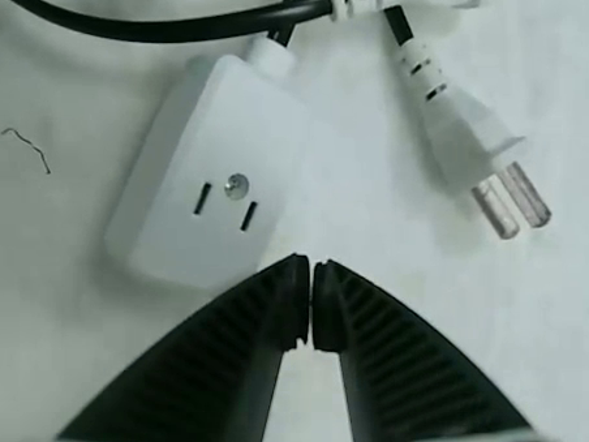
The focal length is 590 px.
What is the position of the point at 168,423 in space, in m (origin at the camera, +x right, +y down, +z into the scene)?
(-0.018, 0.028, 0.086)

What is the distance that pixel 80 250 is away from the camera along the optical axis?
0.478ft

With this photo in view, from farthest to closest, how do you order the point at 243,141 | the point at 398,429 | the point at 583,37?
1. the point at 583,37
2. the point at 243,141
3. the point at 398,429

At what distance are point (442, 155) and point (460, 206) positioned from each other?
18 millimetres

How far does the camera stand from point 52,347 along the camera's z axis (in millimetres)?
148

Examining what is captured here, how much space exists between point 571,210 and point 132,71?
0.115 m

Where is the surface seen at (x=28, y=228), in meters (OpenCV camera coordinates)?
(-0.062, 0.002, 0.145)

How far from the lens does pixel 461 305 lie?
14.9 centimetres

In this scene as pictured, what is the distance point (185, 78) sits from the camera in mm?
126

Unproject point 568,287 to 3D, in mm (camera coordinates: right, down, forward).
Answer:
(72, 18, 149)

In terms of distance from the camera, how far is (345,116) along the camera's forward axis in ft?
0.471

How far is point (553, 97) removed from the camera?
14.4cm

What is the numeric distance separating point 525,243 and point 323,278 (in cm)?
5.8

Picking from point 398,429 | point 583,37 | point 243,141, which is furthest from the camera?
point 583,37

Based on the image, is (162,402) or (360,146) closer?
(162,402)

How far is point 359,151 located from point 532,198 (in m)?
0.043

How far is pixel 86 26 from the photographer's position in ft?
0.427

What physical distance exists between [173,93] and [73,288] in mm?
54

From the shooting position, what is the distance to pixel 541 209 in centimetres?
12.5

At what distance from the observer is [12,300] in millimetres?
147

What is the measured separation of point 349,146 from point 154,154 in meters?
0.047

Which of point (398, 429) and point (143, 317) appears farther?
point (143, 317)

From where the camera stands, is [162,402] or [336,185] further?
[336,185]
